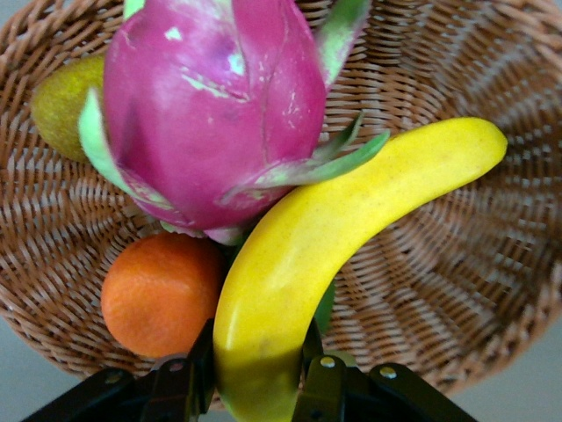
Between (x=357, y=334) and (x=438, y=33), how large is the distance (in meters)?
0.180

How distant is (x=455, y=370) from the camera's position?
181mm

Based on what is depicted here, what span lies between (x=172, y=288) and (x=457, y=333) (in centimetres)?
15.9

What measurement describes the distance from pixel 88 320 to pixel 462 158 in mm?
244

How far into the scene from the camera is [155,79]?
104mm

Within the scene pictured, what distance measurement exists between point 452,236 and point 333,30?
0.143 meters

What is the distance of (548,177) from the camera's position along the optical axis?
6.55 inches

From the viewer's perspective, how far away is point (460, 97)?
193 mm

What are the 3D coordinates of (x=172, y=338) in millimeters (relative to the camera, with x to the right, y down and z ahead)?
(-58, 66, 178)

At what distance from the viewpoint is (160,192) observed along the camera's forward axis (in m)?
0.119

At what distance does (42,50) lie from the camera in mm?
177

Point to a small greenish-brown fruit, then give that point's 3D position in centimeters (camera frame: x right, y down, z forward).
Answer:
(66, 100), at (-11.0, -5.7, 17.1)

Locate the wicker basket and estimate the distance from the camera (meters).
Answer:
(492, 290), 0.188 meters

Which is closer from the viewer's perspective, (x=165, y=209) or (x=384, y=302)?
(x=165, y=209)

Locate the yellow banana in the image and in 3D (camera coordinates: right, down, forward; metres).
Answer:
(343, 228), at (0.023, 0.006, 0.129)

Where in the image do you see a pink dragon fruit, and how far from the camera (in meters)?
(211, 105), 0.104 meters

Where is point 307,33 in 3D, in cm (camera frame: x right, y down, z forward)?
(0.9, -6.5, 12.4)

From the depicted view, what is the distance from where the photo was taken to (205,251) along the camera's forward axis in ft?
0.626

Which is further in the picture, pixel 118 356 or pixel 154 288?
pixel 118 356

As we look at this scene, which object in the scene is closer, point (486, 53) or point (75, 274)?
point (486, 53)

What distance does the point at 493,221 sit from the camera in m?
0.197
